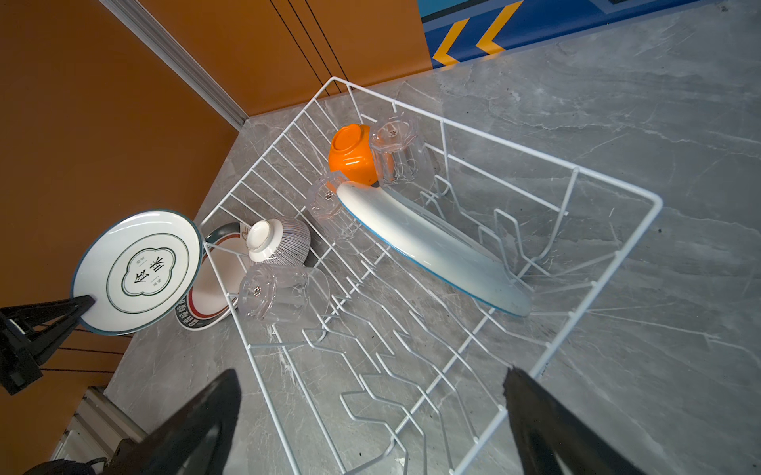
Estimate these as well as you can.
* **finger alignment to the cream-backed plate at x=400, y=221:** Right 2.2 cm, then up 0.8 cm.
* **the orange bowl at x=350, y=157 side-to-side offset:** Left 2.8 cm.
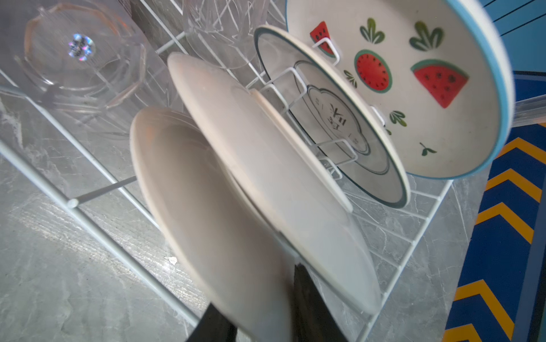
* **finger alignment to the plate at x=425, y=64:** Right 10.4 cm, then up 8.6 cm.
